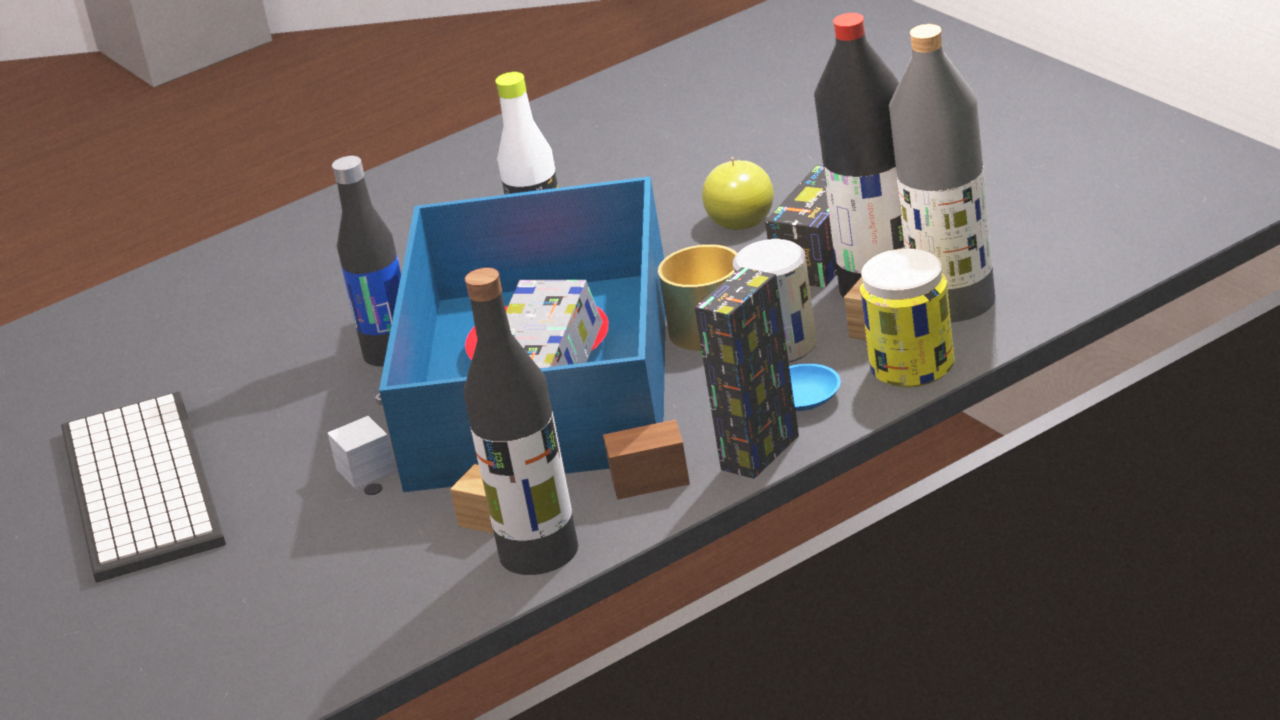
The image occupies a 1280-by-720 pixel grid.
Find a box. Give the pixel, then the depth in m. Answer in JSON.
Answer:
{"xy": [747, 371], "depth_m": 2.535}

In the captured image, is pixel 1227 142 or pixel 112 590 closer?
pixel 112 590

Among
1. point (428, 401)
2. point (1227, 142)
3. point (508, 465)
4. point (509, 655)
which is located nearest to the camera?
point (508, 465)

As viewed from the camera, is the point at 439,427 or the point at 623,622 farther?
the point at 623,622

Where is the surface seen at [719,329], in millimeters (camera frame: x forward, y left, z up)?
(2507, -74, 29)

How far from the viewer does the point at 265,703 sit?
2396 mm

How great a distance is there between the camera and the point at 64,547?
2.67 m

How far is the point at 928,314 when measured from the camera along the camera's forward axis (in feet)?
8.66

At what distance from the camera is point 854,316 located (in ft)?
9.07

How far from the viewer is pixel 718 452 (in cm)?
259.5

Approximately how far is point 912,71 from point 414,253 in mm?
569

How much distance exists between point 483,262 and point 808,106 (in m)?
0.53

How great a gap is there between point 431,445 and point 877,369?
45.2 centimetres

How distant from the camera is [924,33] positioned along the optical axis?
265.1 cm

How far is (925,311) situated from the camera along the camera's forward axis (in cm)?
263.5

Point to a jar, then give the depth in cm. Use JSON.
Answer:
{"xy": [907, 318], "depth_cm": 263.5}

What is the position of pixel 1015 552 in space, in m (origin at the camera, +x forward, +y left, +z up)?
(2.402, -0.336, -0.172)

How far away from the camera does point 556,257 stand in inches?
115.91

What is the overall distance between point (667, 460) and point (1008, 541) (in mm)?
360
